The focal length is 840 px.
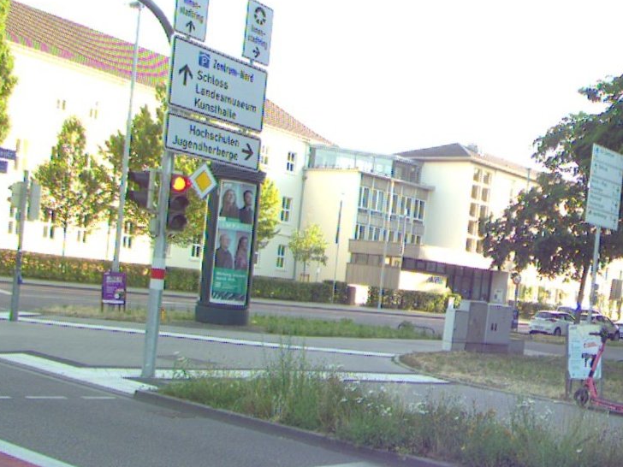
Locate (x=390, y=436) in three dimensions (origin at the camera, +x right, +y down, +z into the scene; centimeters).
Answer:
(83, 206, 876)

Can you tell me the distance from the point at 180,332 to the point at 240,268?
3147 millimetres

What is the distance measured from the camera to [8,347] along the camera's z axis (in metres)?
15.7

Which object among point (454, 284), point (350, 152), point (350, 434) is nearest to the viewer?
point (350, 434)

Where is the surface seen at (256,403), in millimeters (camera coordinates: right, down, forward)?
(-648, 2005, 10488)

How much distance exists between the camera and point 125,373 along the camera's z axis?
13.6m

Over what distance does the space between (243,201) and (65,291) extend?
51.1ft

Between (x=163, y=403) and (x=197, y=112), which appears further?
(x=197, y=112)

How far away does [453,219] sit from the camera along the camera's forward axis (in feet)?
257

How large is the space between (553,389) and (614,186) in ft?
11.9

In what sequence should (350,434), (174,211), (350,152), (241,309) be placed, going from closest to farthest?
(350,434) → (241,309) → (174,211) → (350,152)

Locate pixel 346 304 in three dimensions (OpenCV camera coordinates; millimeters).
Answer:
(2448, 4554, 57176)

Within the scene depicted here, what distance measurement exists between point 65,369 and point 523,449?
7.88 meters

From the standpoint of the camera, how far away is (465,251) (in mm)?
77570

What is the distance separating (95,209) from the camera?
161ft

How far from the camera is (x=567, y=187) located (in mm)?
37303

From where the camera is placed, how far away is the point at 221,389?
10974 mm

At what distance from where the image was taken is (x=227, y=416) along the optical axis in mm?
10268

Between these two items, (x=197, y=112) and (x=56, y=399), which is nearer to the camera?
(x=56, y=399)

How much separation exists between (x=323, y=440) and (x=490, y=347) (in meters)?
15.0

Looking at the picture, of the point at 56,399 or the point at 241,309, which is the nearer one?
the point at 56,399

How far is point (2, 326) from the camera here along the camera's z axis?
1990 cm

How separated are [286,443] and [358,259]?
59137mm
